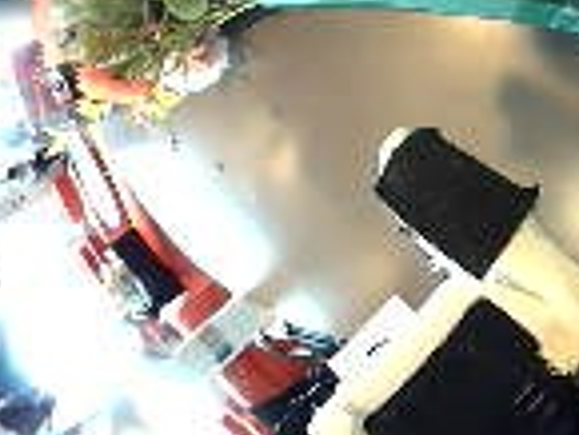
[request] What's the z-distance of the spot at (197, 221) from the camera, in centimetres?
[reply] It's about 49 centimetres away.
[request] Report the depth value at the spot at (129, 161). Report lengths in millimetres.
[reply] Maybe 567 millimetres.
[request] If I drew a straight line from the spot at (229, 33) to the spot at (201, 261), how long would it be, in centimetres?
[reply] 44 centimetres
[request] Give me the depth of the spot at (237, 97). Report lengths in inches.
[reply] About 11 inches.
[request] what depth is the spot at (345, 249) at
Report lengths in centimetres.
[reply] Depth: 31 centimetres.
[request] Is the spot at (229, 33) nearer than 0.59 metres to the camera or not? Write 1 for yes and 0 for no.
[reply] 1
